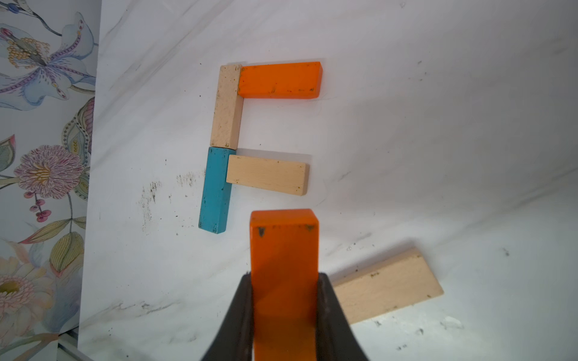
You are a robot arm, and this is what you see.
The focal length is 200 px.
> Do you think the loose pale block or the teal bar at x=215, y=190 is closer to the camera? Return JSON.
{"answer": "loose pale block"}
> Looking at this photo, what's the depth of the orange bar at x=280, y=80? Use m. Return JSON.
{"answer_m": 0.204}
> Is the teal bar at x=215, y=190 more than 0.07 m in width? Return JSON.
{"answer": false}
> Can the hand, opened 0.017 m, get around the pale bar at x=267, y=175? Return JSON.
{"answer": false}
